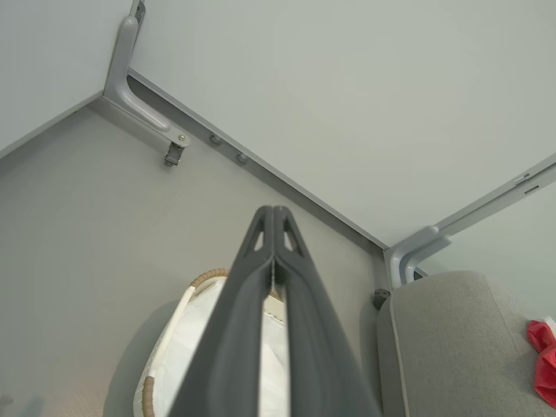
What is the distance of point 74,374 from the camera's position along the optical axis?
0.382 metres

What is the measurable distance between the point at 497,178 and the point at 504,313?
1.281ft

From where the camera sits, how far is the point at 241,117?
767 mm

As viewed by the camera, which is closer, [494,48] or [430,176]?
[494,48]

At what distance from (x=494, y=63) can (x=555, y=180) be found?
39.9 centimetres

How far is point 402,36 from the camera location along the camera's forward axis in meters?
0.600

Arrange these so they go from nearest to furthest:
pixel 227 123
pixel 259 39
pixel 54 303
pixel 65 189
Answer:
pixel 54 303 → pixel 65 189 → pixel 259 39 → pixel 227 123

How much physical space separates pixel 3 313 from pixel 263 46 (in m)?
0.705

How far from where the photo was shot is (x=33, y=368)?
357mm

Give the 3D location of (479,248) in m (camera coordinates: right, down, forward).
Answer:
(0.678, 0.134, 0.939)

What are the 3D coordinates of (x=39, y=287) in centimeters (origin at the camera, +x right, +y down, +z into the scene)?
(-38.2, 12.7, 41.8)

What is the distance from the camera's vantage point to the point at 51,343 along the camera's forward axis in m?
0.387

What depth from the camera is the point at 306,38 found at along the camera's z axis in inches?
24.76

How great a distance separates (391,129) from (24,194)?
817mm

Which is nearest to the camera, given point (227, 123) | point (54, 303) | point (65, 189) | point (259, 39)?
point (54, 303)

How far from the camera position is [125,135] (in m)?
0.704

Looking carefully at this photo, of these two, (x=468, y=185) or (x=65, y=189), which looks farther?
(x=468, y=185)

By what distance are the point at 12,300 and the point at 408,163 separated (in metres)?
0.896

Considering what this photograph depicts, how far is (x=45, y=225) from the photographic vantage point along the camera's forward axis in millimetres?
477

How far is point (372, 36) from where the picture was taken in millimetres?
608

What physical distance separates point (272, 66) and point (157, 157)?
366mm

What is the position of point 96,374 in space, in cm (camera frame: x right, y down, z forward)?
(-27.7, 25.4, 39.7)
